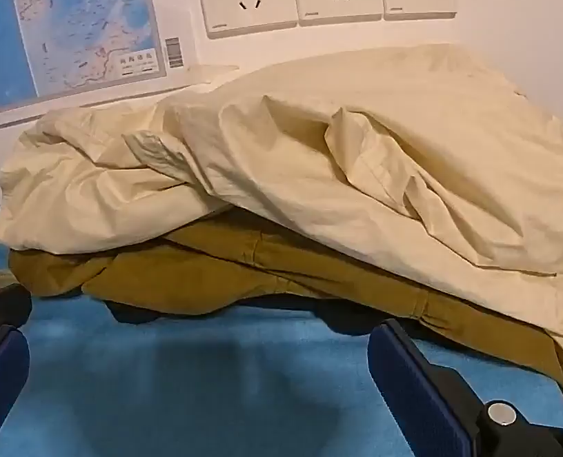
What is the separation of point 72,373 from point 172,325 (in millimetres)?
84

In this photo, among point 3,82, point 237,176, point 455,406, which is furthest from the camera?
point 3,82

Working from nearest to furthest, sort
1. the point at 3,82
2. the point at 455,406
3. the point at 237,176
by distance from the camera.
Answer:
1. the point at 455,406
2. the point at 237,176
3. the point at 3,82

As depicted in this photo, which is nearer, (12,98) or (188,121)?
(188,121)

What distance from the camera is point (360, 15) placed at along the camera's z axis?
14.12 inches

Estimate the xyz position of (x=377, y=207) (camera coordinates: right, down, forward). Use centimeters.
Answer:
(5.3, -1.1, 23.1)

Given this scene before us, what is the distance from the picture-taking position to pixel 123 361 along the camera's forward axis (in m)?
0.28

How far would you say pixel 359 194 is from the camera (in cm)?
23.3

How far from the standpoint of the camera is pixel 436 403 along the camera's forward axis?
83 millimetres

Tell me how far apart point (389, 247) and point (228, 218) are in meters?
0.10

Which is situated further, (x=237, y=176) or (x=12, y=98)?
(x=12, y=98)

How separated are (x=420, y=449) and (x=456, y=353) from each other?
202 millimetres

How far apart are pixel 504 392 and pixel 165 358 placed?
0.764 ft

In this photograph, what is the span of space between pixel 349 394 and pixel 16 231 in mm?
273

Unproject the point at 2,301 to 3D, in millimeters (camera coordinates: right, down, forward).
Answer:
(-109, 30, 140)

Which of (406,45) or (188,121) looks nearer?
(188,121)

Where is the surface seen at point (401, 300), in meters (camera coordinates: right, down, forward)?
(0.073, 0.042, 0.246)

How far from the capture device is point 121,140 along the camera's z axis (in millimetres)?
274

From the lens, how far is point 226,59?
36.2 centimetres

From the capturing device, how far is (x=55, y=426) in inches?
9.04

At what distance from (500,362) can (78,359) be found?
302 mm

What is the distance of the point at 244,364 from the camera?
27.2 centimetres

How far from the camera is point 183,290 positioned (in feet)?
0.91
